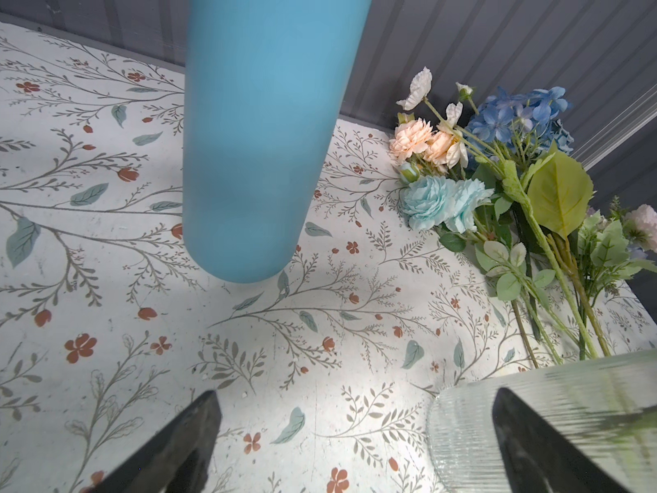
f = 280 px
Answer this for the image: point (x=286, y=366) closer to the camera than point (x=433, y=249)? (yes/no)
Yes.
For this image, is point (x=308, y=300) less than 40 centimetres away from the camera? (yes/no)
Yes.
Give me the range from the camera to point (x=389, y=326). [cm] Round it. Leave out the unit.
28
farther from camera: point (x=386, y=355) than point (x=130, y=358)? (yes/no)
Yes.
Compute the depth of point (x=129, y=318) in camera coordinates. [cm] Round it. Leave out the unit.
22
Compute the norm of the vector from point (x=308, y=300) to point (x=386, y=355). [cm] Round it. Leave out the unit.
9
